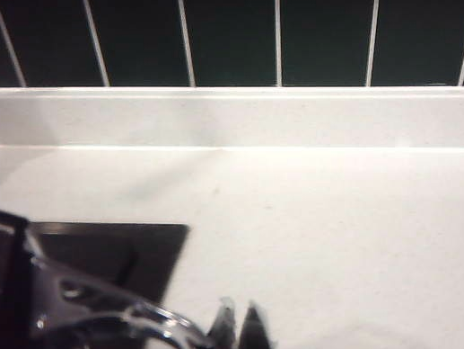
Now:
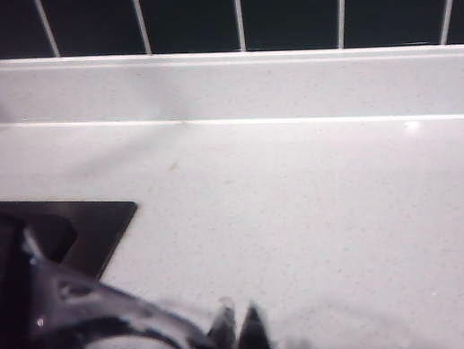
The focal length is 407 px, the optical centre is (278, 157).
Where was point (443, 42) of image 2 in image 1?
[460, 84]
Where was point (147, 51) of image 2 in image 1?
[192, 84]
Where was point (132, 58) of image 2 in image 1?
[177, 89]
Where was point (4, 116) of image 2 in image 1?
[53, 139]
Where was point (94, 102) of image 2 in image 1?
[139, 129]
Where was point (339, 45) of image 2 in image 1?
[366, 83]
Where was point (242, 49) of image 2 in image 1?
[278, 85]
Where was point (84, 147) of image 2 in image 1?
[131, 170]
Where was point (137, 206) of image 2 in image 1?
[188, 228]
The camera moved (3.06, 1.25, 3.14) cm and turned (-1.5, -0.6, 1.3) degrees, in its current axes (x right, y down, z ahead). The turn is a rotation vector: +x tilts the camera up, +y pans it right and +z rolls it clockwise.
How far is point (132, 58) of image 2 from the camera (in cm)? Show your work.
In image 1: (177, 89)
Lens distortion: small
With the camera's turn undone = (177, 89) rotated by (1.5, 0.6, -1.3) degrees = (179, 80)
Disparity in x = 179 − 132 = 47 px
Pixels from centre = 179 − 278 = -99 px
Depth = (focal length × move right − pixels from centre × move ahead) / disparity = (407 × 3.06 − (-99) × 3.14) / 47 = (1245.42 − (-310.86)) / 47 = 1556.28 / 47 = 33.1 cm
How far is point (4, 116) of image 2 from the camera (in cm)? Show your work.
In image 1: (53, 139)
Lens distortion: small
With the camera's turn undone = (53, 139) rotated by (1.5, 0.6, -1.3) degrees = (58, 133)
Disparity in x = 58 − 4 = 54 px
Pixels from centre = 58 − 278 = -220 px
Depth = (focal length × move right − pixels from centre × move ahead) / disparity = (407 × 3.06 − (-220) × 3.14) / 54 = (1245.42 − (-690.8)) / 54 = 1936.22 / 54 = 35.9 cm
